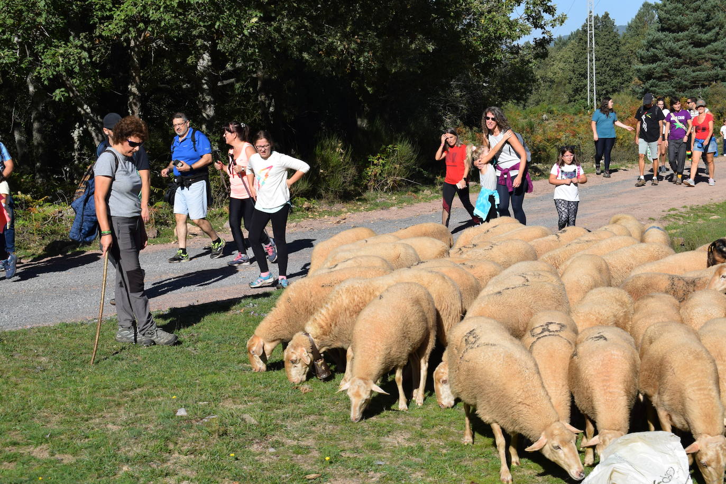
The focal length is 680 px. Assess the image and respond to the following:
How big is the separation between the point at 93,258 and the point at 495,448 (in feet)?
29.7

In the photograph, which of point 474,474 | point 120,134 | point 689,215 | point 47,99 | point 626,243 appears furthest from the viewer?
point 47,99

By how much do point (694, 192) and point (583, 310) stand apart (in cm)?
1258

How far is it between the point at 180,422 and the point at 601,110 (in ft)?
51.8

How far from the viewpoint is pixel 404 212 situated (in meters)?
16.2

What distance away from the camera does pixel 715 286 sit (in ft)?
22.1

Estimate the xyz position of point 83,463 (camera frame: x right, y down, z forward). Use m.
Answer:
(-1.91, 1.52, 4.64)

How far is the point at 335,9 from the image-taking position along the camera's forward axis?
16.2 meters

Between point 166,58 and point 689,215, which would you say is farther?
point 166,58

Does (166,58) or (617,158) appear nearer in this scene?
(166,58)

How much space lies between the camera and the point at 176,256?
38.3 ft

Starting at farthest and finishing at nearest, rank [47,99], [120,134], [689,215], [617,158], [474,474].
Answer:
[617,158]
[47,99]
[689,215]
[120,134]
[474,474]

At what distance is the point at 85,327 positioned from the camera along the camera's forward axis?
8.08m

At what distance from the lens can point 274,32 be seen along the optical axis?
555 inches

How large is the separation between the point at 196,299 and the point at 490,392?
217 inches

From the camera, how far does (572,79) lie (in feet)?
245

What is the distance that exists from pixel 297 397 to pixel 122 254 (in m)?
2.54

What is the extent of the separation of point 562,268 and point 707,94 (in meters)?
49.5

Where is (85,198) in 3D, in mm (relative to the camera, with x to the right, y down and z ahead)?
(-3265, -516, 7982)

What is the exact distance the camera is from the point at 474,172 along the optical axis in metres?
21.6

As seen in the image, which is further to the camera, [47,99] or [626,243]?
[47,99]

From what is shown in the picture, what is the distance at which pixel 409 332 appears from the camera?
582cm

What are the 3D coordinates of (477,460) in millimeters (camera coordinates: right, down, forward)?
(846, 1613, 4999)
